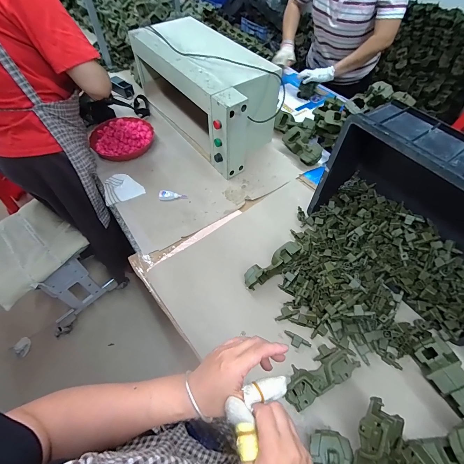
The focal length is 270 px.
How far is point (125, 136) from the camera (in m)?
1.043
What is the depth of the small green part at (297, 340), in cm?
65.9
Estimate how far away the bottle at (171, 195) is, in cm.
93.7
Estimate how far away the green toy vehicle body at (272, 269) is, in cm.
74.2
